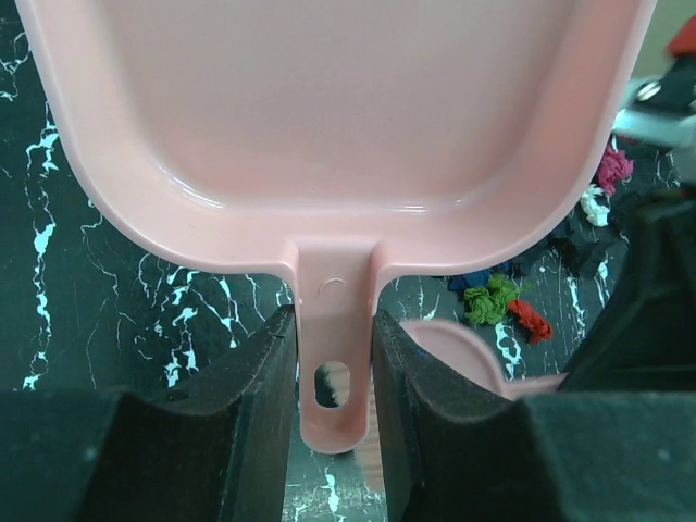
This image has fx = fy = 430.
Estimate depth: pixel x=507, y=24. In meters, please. About 0.11 meters.
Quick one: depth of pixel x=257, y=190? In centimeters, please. About 14 centimeters.
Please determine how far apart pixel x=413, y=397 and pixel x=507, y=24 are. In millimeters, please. About 99 millimeters.
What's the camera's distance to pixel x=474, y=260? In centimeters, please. About 13 centimeters.
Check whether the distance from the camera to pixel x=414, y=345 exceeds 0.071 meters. Yes.
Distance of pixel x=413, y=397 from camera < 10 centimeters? Yes.
